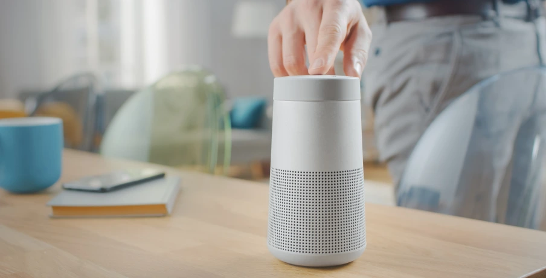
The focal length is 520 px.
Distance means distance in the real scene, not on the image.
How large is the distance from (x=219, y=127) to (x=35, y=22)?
5008 millimetres

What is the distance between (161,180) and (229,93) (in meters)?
5.44

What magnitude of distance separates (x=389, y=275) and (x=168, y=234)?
0.23m

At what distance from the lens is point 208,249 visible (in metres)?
0.48

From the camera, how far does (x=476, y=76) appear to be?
3.78ft

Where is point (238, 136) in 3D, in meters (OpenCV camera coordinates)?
(-0.28, -0.02, 4.19)

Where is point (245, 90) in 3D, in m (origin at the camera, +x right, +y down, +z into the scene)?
(-0.34, -0.60, 6.43)

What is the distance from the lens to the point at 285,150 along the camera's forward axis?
415 millimetres

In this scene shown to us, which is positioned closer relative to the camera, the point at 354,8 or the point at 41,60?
the point at 354,8

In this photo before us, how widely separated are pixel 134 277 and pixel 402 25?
1.00 meters

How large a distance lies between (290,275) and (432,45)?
91 cm

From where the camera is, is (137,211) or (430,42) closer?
(137,211)

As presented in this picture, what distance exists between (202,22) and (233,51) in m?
0.54

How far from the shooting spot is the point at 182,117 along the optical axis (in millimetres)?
1241

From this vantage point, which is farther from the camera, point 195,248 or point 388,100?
point 388,100

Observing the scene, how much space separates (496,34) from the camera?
1.14 metres

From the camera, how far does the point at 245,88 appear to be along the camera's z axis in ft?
21.1

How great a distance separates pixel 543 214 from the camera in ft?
3.78

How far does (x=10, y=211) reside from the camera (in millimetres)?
637

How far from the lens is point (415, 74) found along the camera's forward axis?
1.22 meters

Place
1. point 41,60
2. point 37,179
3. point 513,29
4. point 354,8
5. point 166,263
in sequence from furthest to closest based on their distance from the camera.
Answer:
point 41,60 > point 513,29 > point 37,179 > point 354,8 > point 166,263

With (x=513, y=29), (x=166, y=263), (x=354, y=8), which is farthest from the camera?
(x=513, y=29)

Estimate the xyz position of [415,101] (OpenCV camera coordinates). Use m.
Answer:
(0.34, -0.09, 1.22)
